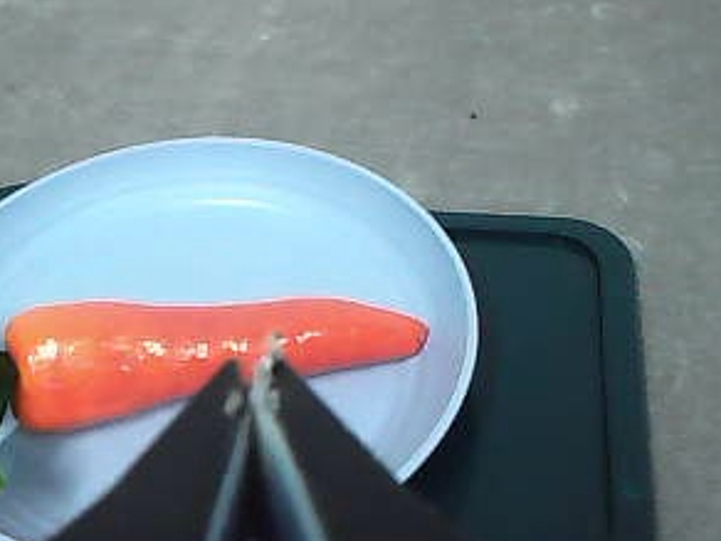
the spot at (603, 25) minus the dark green tray located at (554, 376) depth:
16.3 centimeters
the pale blue plate located at (186, 206) depth value:
44.0 centimeters
farther from viewpoint the spot at (174, 386) vs the spot at (601, 171):
The spot at (601, 171)
